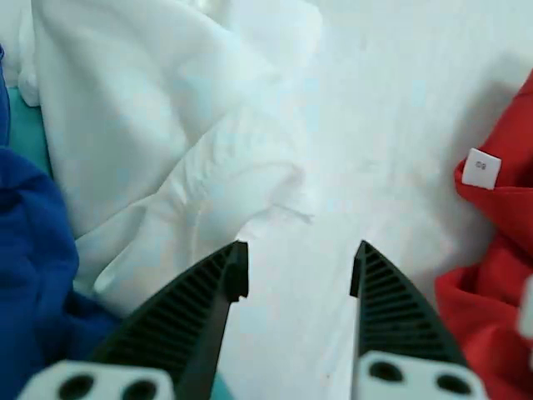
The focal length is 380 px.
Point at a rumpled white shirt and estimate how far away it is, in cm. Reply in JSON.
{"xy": [166, 124], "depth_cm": 16.7}
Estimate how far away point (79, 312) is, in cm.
16.1
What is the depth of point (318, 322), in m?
0.203
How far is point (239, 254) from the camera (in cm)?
12.3
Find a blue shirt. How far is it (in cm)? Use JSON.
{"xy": [33, 250], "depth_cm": 15.8}
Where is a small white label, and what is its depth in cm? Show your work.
Location: (481, 168)
Edge pixels: (476, 186), (486, 153)
Span in the image = √((486 - 476)² + (186 - 153)²) = 34 px
True span ≈ 1.6 cm
Depth = focal length · true span / span in the image = 380 · 1.6 / 34 = 17.9 cm
